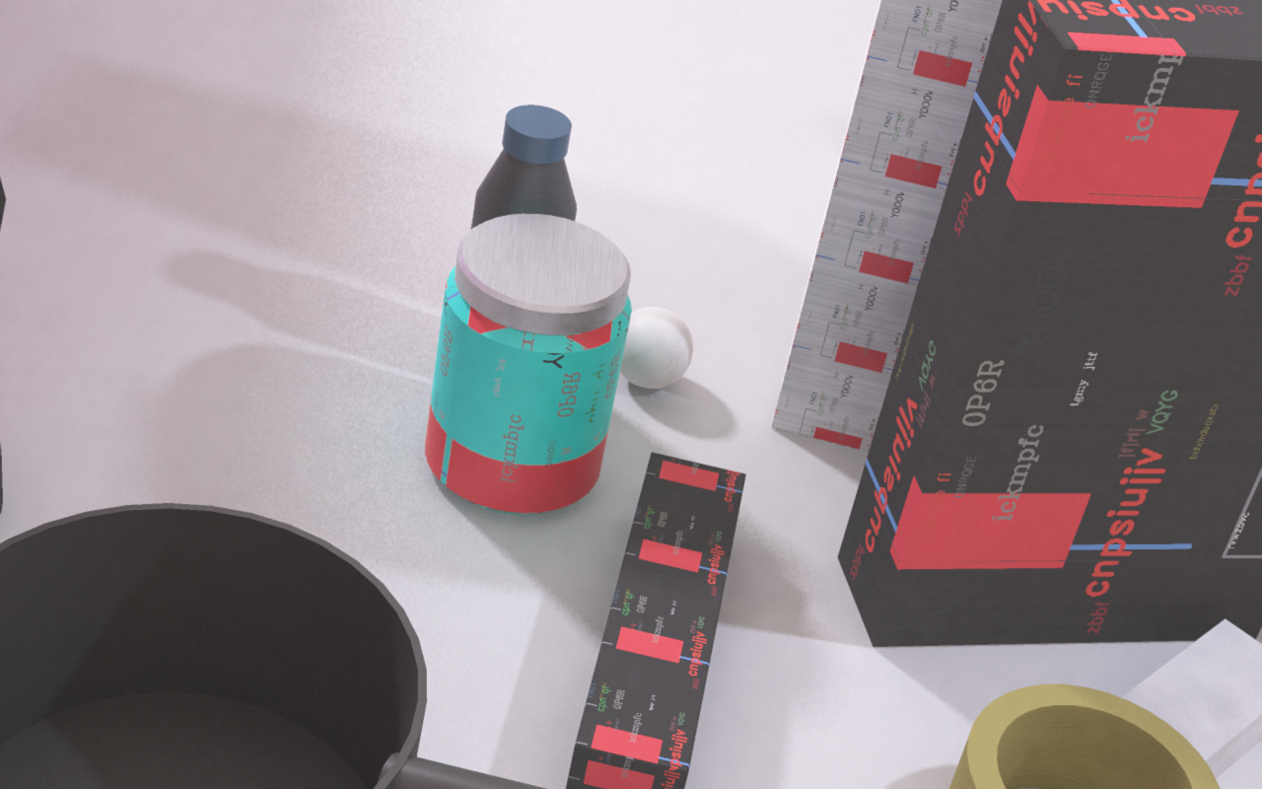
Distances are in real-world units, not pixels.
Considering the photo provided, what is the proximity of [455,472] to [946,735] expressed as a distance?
240 millimetres

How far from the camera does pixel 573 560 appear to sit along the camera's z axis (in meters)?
0.88

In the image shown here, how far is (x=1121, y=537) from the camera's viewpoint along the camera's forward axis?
2.804 ft

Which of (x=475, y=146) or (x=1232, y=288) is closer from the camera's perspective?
(x=1232, y=288)

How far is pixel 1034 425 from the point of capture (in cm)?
80.5

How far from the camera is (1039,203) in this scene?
0.74 metres

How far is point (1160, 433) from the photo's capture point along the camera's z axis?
821 millimetres

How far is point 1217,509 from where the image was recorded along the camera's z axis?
2.805ft

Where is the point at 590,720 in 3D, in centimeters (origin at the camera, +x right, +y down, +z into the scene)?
(-1.5, 12.2, 75.4)

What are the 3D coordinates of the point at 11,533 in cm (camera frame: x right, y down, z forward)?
(-25.8, 5.8, 83.9)

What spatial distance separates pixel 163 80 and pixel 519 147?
13.59 inches

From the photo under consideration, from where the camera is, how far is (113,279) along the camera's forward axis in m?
0.99

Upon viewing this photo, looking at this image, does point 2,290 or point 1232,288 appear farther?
point 2,290

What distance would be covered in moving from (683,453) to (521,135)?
172 mm

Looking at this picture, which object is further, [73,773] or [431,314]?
[431,314]

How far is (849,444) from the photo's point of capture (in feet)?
3.21

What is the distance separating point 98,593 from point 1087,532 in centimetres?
40.3

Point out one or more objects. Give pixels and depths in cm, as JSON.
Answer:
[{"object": "jar", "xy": [527, 363], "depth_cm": 84.3}, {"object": "box", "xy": [660, 630], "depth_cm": 80.0}]
